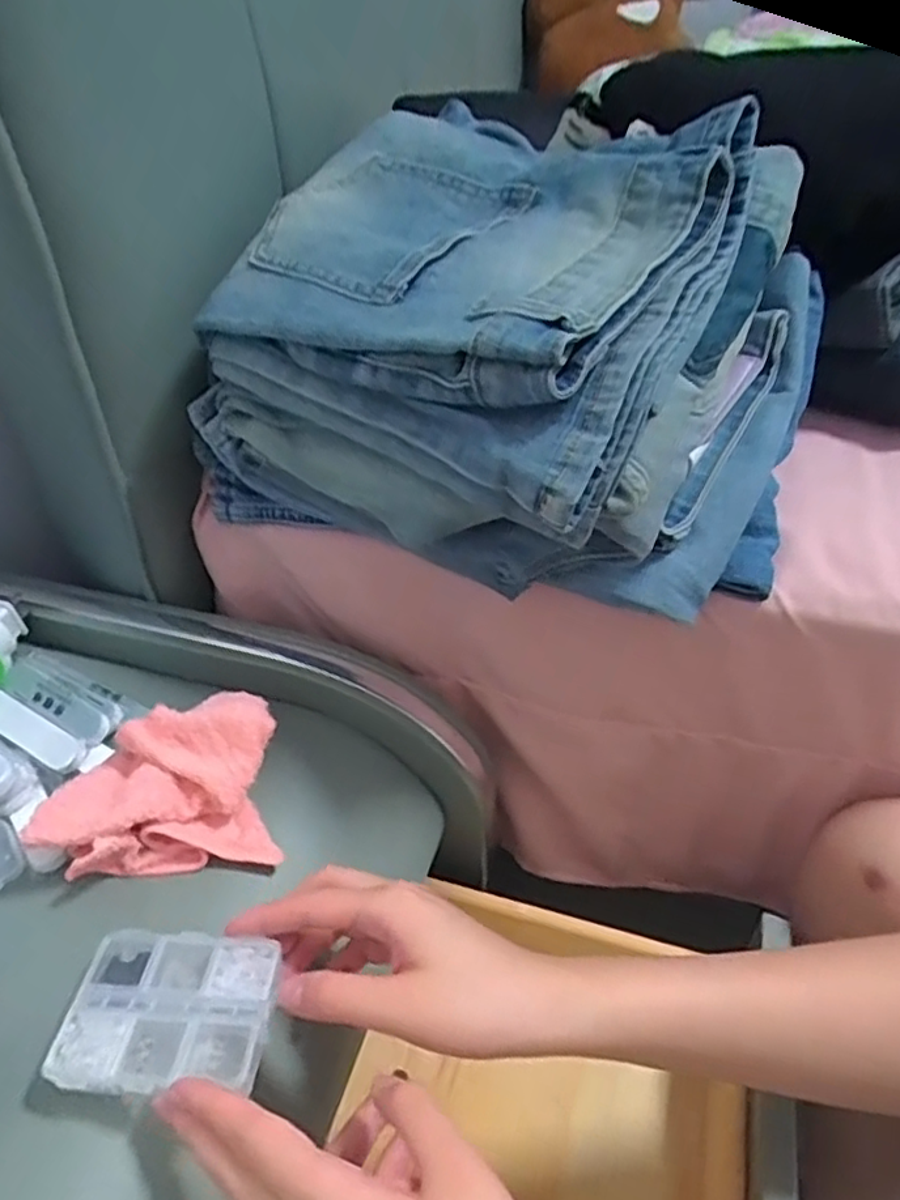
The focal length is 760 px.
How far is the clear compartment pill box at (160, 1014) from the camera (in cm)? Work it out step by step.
Opposite edges: (66, 1012), (272, 1012)
True size: about 8.5 cm
Apparent size = 272 - 66 = 206 px
Distance from the camera = focal length * true size / apparent size = 760 * 8.5 / 206 = 31.4 cm
